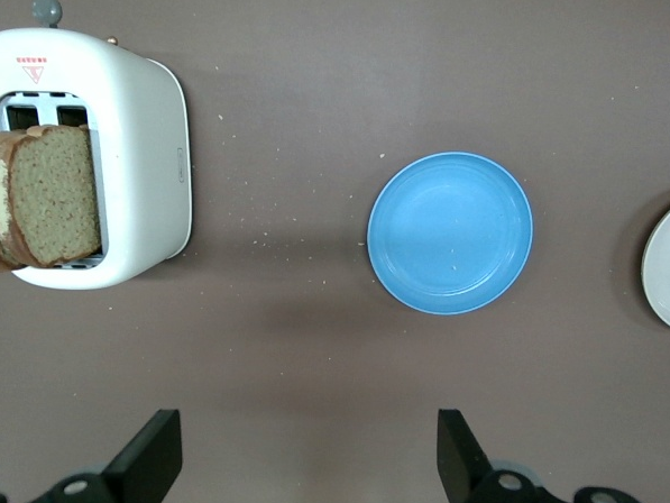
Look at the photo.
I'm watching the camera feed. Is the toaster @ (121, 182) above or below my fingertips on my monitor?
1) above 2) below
1
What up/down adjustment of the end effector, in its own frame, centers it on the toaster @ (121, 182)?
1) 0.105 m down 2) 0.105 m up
2
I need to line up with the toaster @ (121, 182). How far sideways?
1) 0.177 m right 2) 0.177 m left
2
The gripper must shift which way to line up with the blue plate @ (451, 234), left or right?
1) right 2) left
1
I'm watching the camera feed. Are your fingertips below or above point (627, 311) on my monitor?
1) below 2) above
1
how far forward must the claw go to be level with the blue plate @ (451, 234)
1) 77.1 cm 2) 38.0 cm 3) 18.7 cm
2
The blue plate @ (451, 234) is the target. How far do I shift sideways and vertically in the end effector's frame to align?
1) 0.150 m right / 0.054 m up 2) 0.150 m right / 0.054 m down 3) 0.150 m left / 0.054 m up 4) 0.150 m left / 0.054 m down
1
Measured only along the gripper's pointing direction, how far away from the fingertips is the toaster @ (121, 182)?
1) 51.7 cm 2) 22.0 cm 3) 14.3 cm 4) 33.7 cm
2
